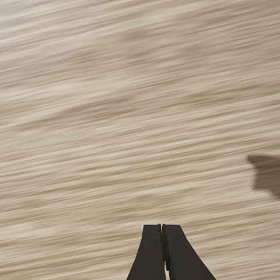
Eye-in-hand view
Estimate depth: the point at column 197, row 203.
29.6 centimeters
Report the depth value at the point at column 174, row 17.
23.2 centimeters
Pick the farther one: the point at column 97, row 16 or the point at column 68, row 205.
The point at column 68, row 205
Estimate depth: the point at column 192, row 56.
24.4 centimeters
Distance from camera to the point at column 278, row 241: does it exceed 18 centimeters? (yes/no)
Yes
